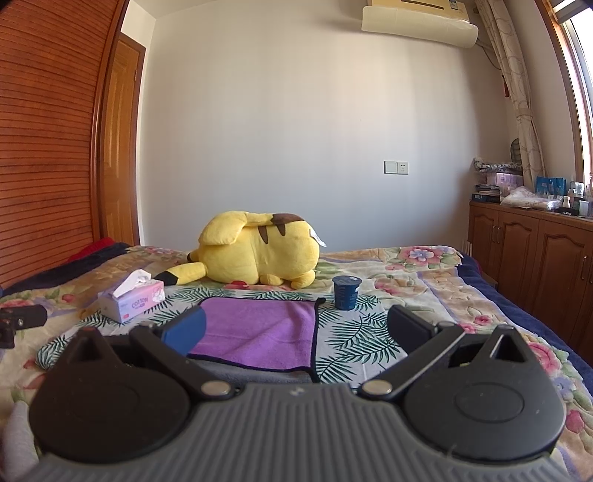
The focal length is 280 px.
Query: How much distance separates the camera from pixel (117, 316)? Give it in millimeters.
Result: About 469 millimeters from the camera.
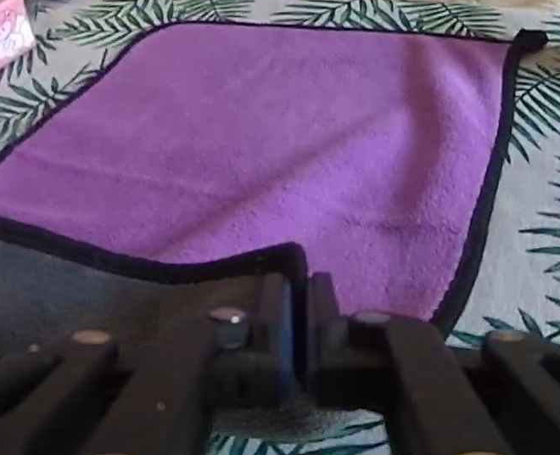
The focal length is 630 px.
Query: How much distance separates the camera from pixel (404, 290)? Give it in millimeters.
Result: About 243 millimeters from the camera.
